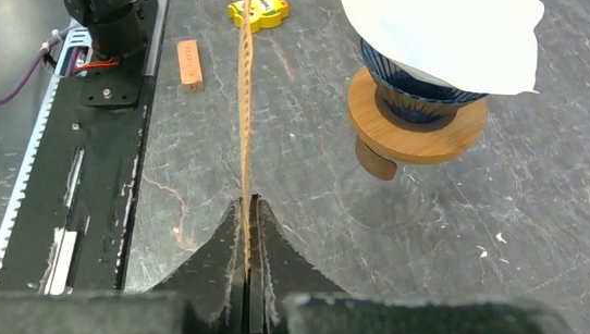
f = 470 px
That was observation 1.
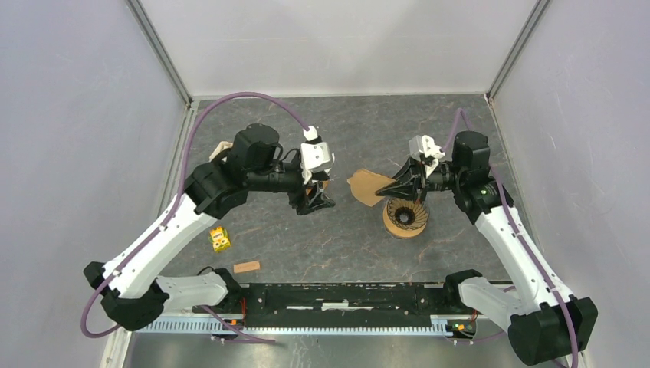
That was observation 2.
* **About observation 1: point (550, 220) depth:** 0.470 meters.
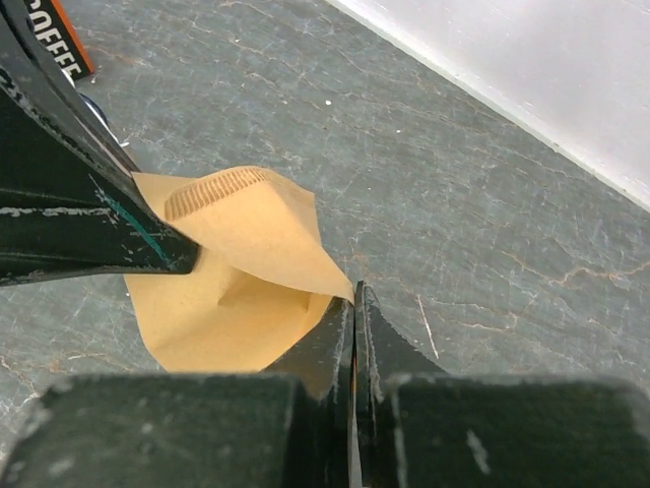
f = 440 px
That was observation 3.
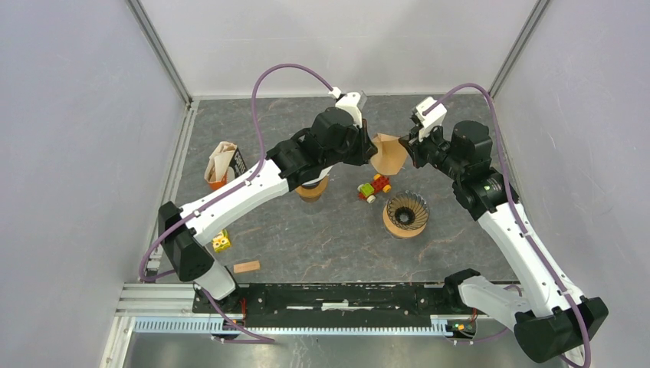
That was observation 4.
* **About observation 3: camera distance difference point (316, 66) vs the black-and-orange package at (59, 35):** 0.092 meters.
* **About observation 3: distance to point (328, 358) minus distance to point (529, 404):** 0.054 meters.
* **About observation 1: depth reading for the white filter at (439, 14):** 0.267 meters.
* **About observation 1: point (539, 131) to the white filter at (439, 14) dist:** 0.322 meters.
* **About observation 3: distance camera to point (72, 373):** 0.418 meters.
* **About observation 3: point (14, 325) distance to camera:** 0.432 meters.
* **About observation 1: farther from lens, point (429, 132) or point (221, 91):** Point (221, 91).
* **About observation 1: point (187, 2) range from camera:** 0.640 meters.
